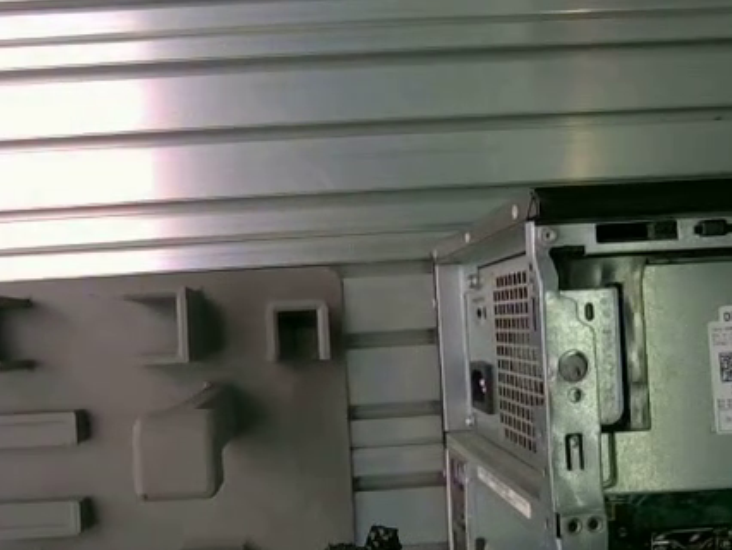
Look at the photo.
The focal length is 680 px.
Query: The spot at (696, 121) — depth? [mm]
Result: The spot at (696, 121) sits about 409mm away.
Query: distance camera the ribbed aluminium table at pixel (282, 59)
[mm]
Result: About 388mm from the camera.
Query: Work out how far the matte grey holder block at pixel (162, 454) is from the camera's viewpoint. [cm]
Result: The matte grey holder block at pixel (162, 454) sits about 22.5cm away.
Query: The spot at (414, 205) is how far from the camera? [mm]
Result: 388mm.
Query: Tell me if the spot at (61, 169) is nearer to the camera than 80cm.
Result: yes
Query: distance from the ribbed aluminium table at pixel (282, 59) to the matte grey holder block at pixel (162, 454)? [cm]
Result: roughly 24.6cm
